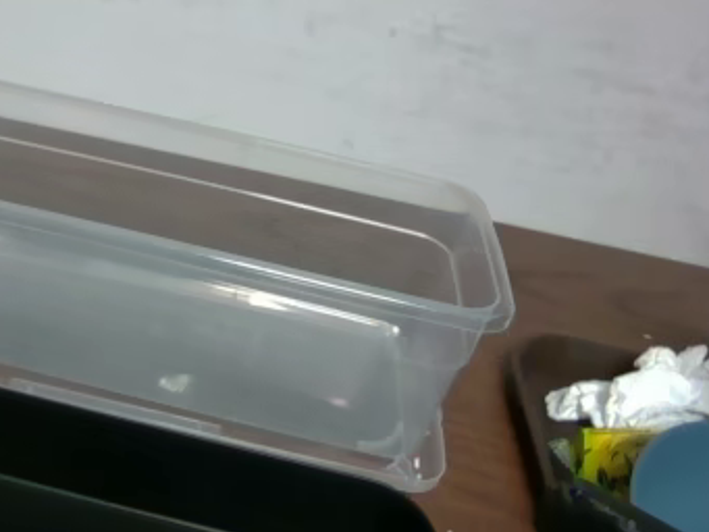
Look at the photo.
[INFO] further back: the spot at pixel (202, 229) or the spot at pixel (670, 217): The spot at pixel (670, 217)
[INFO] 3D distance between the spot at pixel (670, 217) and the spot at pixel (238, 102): 0.395 metres
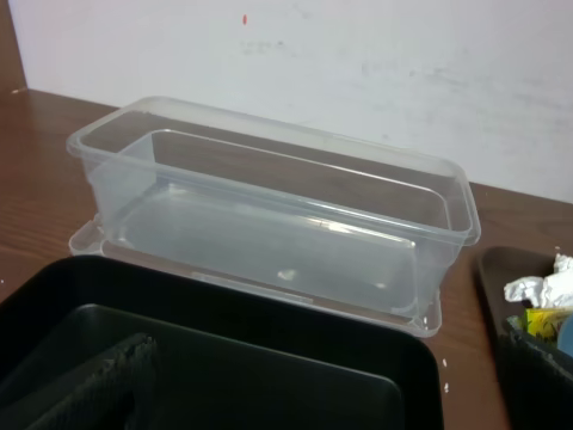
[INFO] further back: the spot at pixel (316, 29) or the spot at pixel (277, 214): The spot at pixel (316, 29)
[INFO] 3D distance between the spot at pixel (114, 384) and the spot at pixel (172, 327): 0.225 metres
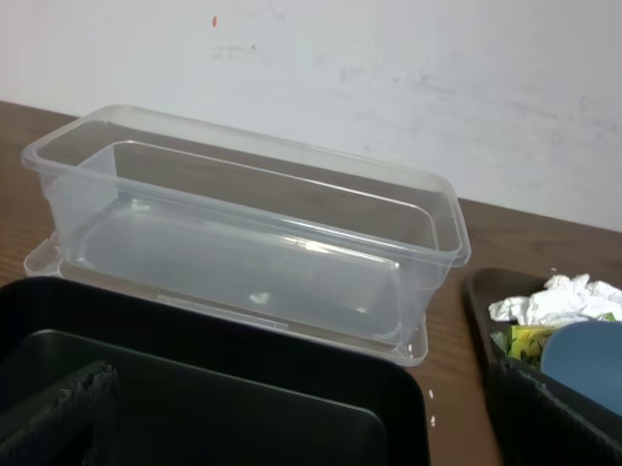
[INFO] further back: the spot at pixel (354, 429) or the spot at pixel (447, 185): The spot at pixel (447, 185)
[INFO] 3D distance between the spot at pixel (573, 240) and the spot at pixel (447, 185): 0.320 metres
